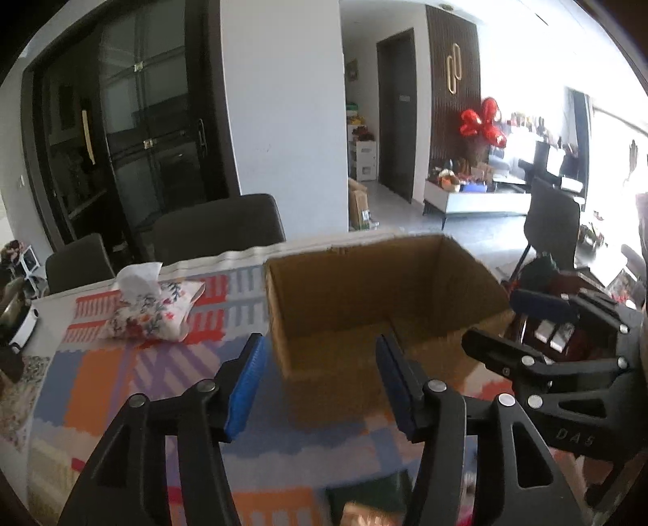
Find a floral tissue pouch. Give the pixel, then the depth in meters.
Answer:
(151,309), 0.342 meters

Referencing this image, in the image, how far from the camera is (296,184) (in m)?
1.262

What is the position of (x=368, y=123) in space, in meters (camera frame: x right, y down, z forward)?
(0.693, -2.225, 3.113)

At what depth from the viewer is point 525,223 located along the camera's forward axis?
109.6 centimetres

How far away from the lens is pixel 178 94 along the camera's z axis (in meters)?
0.881

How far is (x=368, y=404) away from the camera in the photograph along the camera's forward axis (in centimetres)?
22.5

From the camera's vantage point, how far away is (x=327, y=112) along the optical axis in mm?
1061

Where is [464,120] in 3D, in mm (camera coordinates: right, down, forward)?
(1365, -1468, 1736)

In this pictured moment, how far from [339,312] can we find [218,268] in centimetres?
32.7

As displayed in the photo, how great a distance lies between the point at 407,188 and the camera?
8.883 feet

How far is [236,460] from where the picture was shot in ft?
0.708

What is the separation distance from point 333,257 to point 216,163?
3.912ft

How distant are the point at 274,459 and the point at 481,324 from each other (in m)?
0.255

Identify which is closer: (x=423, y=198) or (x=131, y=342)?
(x=131, y=342)

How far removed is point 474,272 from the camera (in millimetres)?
250

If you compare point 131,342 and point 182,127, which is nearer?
point 131,342

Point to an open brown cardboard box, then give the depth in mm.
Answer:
(324, 295), 308 mm

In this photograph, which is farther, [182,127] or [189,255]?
[182,127]
